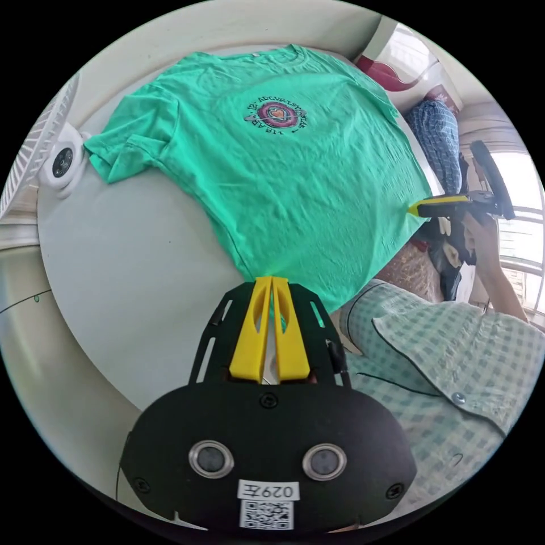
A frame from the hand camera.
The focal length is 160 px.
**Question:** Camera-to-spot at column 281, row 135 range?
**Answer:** That's 168 mm.

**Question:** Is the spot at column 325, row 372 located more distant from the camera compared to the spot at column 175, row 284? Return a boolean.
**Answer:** False

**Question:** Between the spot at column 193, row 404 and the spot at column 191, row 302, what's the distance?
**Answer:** My estimate is 165 mm.

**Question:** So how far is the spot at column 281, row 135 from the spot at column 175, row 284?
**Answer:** Estimated: 242 mm.

